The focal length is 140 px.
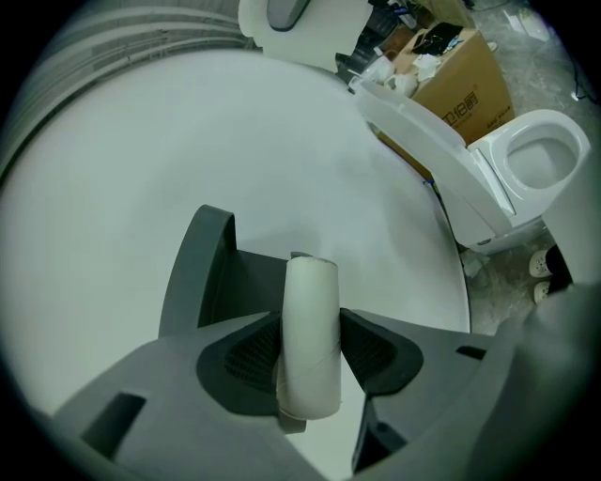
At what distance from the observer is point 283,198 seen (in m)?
0.213

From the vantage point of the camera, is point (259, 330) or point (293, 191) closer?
point (259, 330)

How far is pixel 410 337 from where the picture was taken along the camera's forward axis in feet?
0.148

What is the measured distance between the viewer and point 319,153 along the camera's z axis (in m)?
0.275

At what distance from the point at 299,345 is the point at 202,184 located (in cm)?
24.1

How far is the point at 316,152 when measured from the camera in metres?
0.273

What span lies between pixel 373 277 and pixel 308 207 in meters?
0.159

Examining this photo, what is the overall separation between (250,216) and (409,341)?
202 millimetres

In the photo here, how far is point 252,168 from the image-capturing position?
0.711ft

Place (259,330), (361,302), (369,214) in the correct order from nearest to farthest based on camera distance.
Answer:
(259,330)
(361,302)
(369,214)

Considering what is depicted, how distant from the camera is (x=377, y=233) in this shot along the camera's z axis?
25.0 centimetres

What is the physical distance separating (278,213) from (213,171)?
132 millimetres

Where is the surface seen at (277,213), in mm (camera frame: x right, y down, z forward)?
(-37, -38, 202)

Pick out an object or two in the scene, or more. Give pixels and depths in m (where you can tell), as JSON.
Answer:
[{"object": "empty cardboard tube", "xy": [312, 311], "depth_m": 0.086}, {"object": "holder", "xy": [202, 273]}]

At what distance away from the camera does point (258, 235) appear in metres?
0.184

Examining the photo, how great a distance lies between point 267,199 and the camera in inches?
8.07

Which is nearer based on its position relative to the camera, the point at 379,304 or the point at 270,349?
the point at 270,349

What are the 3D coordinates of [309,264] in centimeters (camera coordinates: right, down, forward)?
(0.5, 1.8, 9.9)
